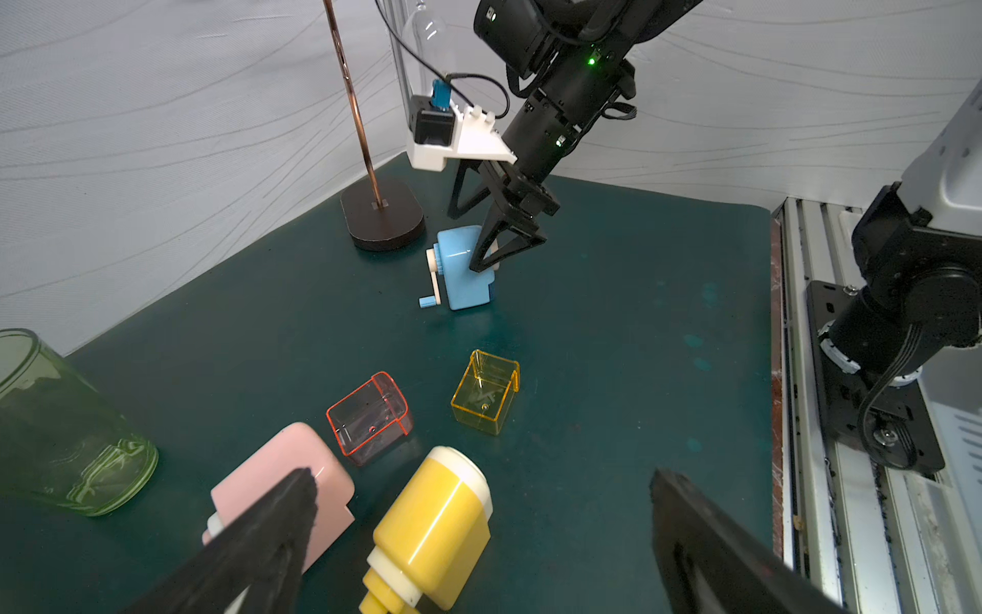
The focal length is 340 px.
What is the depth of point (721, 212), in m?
0.520
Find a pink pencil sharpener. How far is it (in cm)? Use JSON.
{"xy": [292, 448], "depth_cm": 22.6}
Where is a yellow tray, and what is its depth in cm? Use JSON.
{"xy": [486, 394], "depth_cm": 33.0}
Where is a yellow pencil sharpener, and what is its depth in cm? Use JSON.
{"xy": [431, 532], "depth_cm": 18.6}
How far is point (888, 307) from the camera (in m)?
0.276
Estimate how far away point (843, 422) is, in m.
0.282
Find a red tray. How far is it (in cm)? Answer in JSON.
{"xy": [368, 418], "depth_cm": 31.9}
